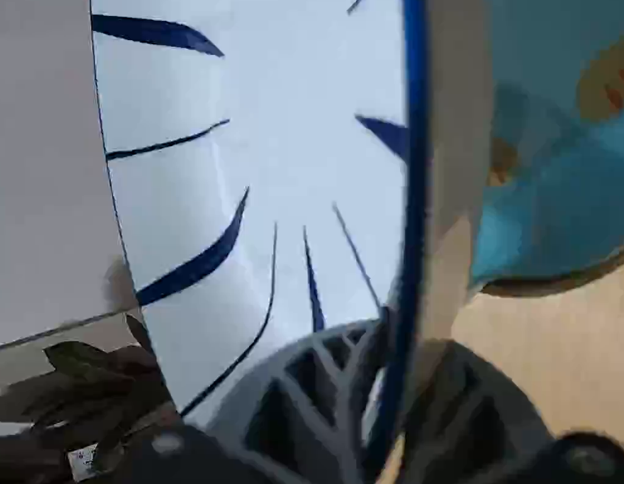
range to the striped plate at (254,2) (centimeters): 17
less depth (the surface at (19,17) vs the surface at (89,56)): surface at (19,17)
distance between the striped plate at (254,2) and the surface at (212,447) (centimeters): 14
lens-to-surface at (121,265) distance (centimeters): 171
camera depth of the surface at (111,397) (centimeters): 152
distance from camera to the surface at (123,402) (centimeters): 152
measured depth of the surface at (522,28) (centimeters): 17
